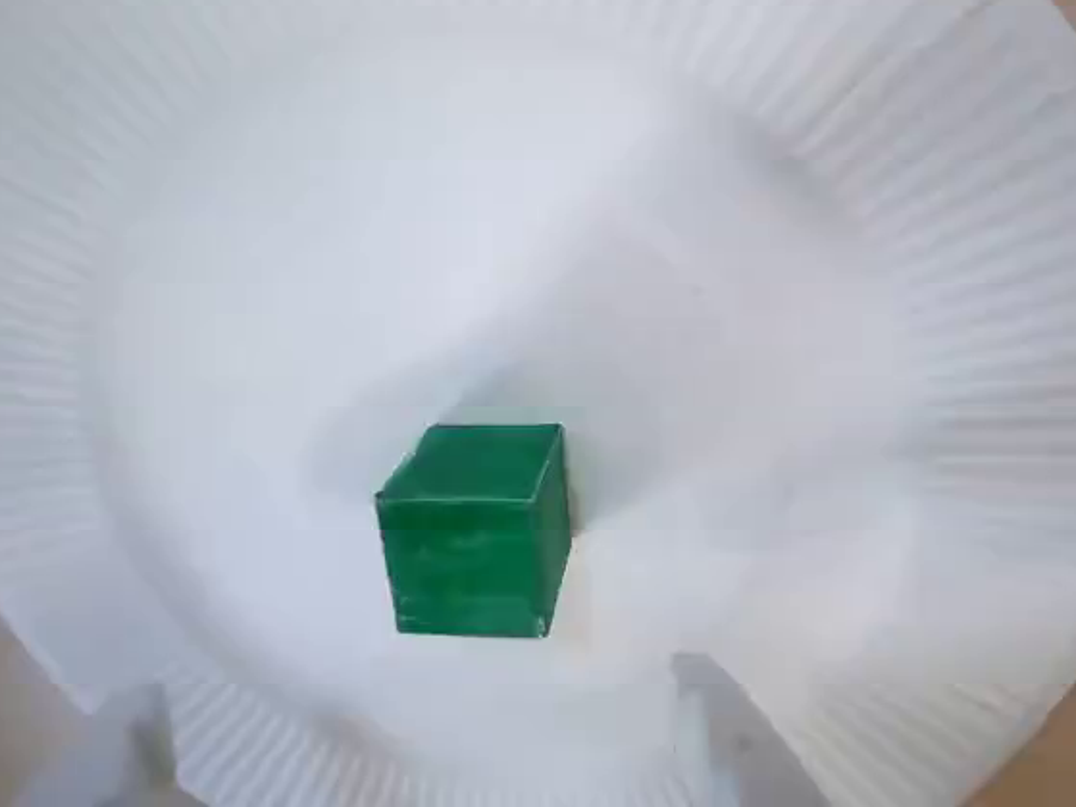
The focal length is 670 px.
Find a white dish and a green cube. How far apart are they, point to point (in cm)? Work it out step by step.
White dish: pixel (743, 182), depth ≈ 9.1 cm
Green cube: pixel (474, 526), depth ≈ 8.9 cm
Gap in the image plane ≈ 5.9 cm
Depth gap = 9.1 − 8.9 = 0.2 cm
Total distance = √(gap in the image plane² + depth gap²) = √(5.9² + 0.2²) = 5.9 cm
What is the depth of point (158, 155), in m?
0.099
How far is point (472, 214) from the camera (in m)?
0.097
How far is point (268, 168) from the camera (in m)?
0.098
